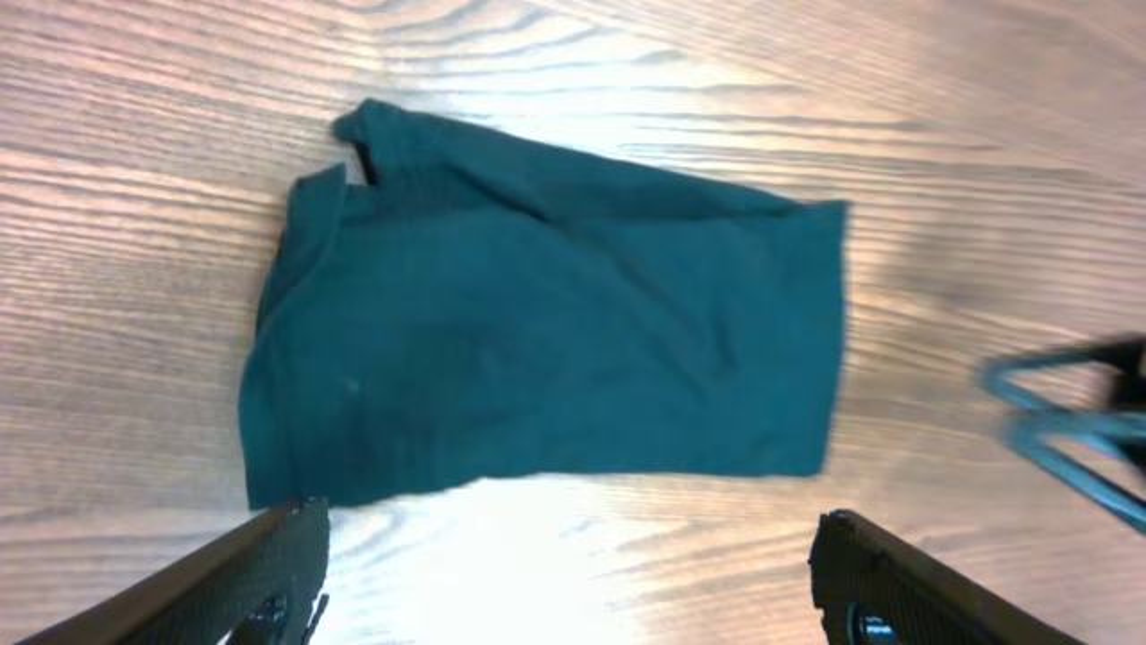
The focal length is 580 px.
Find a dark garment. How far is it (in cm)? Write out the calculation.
Pixel: (550, 310)
Endpoints: (262, 304), (842, 304)
Size in pixels = 842 - 262 = 580 px
True size: about 33.5 cm
Distance from the camera = focal length * true size / size in pixels = 580 * 33.5 / 580 = 33.5 cm
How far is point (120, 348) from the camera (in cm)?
27.3
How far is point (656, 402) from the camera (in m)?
0.35
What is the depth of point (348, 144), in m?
0.29
